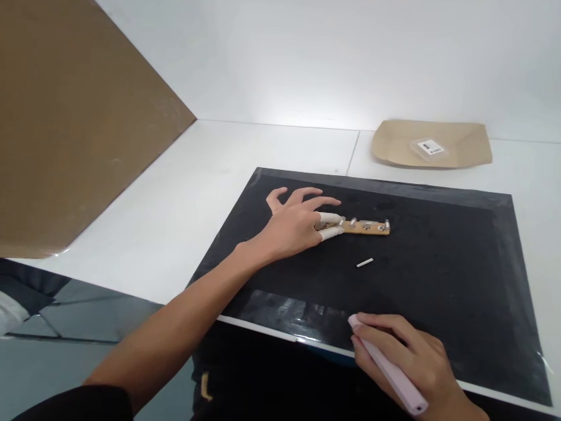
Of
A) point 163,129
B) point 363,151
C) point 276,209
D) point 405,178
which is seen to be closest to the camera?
point 276,209

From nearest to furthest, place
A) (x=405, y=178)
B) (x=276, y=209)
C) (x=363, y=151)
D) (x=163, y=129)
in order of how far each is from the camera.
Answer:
(x=276, y=209), (x=405, y=178), (x=363, y=151), (x=163, y=129)

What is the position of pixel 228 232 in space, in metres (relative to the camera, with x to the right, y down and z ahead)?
(-0.084, 0.048, 0.376)

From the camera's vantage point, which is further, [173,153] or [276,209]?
[173,153]

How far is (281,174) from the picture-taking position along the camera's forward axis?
1.360 feet

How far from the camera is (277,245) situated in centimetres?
26.2

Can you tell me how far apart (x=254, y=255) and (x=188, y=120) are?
1.608 feet

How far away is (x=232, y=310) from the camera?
312 millimetres

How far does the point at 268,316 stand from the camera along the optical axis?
0.297 meters

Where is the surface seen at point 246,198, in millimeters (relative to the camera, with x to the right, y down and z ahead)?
(-60, -31, 403)

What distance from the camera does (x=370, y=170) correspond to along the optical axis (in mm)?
371

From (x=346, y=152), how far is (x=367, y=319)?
358mm

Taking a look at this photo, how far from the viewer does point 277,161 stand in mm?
429

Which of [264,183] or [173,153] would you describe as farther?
[173,153]

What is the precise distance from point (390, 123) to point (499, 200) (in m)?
0.250

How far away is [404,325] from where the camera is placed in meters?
0.211

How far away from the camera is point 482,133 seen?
1.019ft

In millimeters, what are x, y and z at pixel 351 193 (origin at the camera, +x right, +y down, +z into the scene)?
(125, -39, 357)

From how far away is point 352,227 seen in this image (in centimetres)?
31.7

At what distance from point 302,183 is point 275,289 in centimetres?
23.5

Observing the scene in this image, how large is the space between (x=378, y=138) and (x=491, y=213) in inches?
9.86

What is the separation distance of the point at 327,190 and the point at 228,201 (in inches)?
7.22
